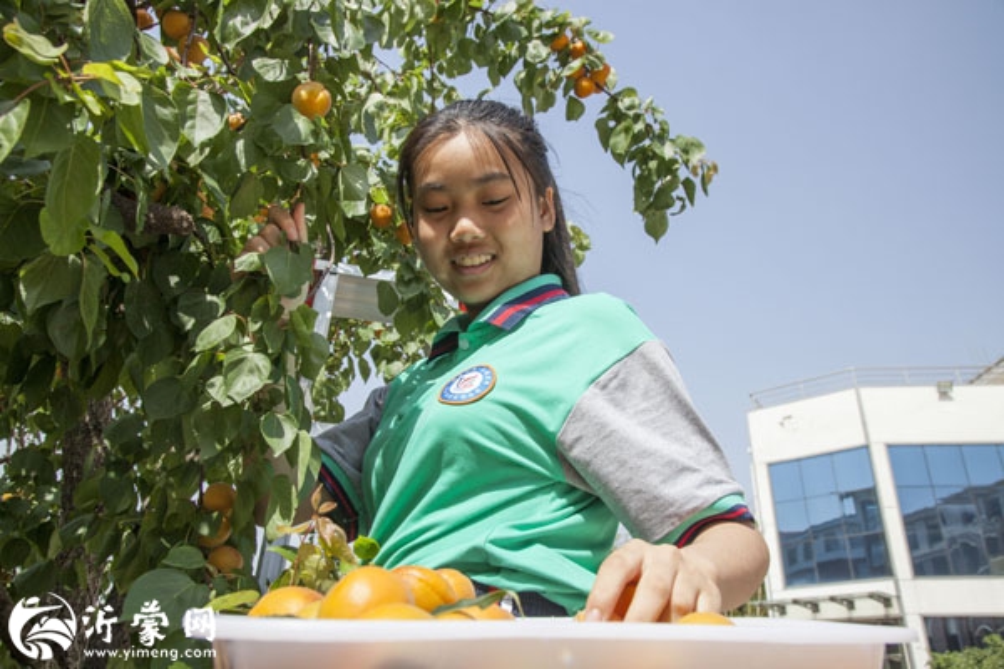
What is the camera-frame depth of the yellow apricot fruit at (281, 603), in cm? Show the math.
Opposite edges: (255, 603), (320, 604)
Real span across the view ≈ 3.7 cm
Span in pixels = √((320 − 255)² + (604 − 603)²) = 65 px
Focal length ≈ 740 px
Depth = focal length × real span / span in pixels = 740 × 3.7 / 65 = 42.1 cm
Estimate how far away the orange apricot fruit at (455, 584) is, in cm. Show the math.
Opposite edges: (449, 568), (467, 600)
Real span across the view ≈ 2.4 cm
Span in pixels = √((467 − 449)² + (600 − 568)²) = 37 px
Depth = focal length × real span / span in pixels = 740 × 2.4 / 37 = 48.0 cm
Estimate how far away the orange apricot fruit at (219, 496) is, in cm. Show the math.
Opposite edges: (201, 498), (235, 498)
Real span across the view ≈ 4.2 cm
Span in pixels = 235 − 201 = 34 px
Depth = focal length × real span / span in pixels = 740 × 4.2 / 34 = 91.4 cm
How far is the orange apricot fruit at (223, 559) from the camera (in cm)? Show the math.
Opposite edges: (207, 559), (243, 559)
Real span across the view ≈ 4.2 cm
Span in pixels = 243 − 207 = 36 px
Depth = focal length × real span / span in pixels = 740 × 4.2 / 36 = 86.3 cm
